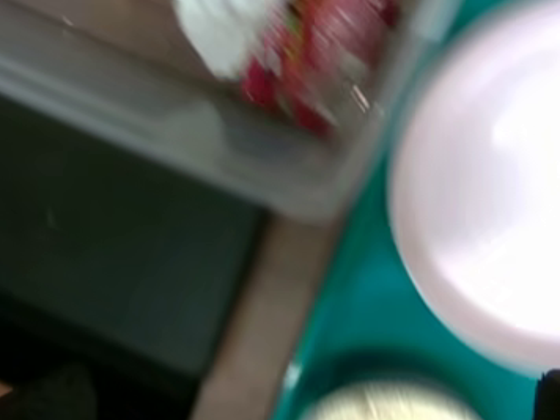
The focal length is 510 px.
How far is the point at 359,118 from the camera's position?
0.853 ft

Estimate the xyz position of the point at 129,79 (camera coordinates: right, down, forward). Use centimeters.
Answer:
(-7.9, -6.9, 27.6)

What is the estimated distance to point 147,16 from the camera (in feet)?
0.919

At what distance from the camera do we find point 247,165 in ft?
0.639

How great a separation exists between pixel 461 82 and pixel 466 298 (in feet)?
0.367

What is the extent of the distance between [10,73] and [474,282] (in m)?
0.238

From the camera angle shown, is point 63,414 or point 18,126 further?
point 18,126

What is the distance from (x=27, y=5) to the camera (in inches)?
11.59

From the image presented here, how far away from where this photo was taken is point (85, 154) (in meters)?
0.312

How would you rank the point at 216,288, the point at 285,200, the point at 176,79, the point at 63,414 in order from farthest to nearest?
the point at 216,288 → the point at 176,79 → the point at 285,200 → the point at 63,414

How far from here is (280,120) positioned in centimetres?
26.9

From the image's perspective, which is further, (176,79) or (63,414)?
(176,79)

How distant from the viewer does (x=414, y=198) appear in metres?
0.262

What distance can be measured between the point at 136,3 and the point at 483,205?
21.4cm

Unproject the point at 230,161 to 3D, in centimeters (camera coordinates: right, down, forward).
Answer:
(-1.8, -1.8, 19.4)

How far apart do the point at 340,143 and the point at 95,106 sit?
122 millimetres

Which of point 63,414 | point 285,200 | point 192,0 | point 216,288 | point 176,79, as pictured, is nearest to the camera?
point 63,414

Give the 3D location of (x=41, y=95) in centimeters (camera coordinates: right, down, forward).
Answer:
(-9.2, -4.5, 20.5)

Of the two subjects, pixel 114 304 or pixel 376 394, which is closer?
pixel 376 394

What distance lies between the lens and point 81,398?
0.093m

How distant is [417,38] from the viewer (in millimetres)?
234

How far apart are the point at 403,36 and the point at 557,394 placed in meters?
0.192

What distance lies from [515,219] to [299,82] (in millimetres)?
132
